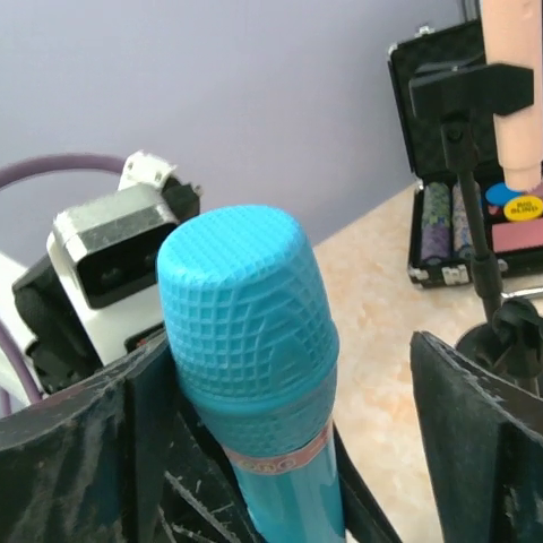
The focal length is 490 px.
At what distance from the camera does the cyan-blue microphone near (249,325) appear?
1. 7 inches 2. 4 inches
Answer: 2
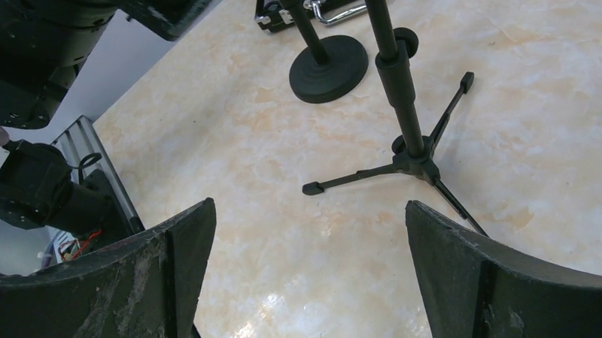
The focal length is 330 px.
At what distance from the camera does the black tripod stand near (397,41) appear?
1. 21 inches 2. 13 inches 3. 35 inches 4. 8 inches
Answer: 4
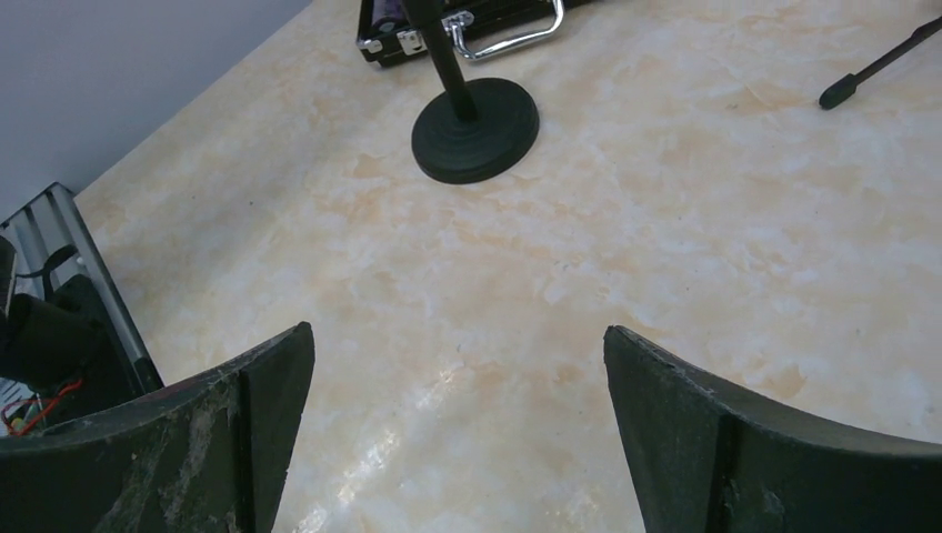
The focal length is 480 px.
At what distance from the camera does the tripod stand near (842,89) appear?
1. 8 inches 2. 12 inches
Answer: 2
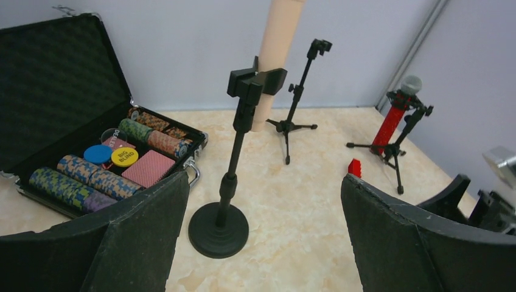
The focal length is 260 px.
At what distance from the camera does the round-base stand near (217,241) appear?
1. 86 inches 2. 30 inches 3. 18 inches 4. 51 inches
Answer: 3
